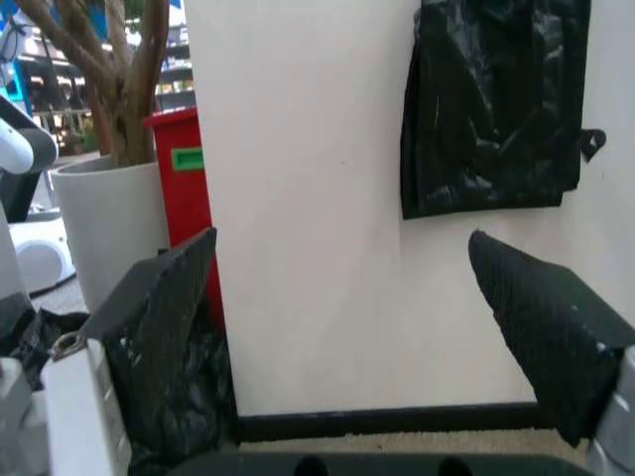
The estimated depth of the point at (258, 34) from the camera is 57.0cm.
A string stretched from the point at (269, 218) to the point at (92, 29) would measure 73.6cm.
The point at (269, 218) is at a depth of 64.7cm.
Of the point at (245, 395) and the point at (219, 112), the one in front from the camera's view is the point at (219, 112).
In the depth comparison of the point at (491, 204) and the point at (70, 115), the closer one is the point at (491, 204).
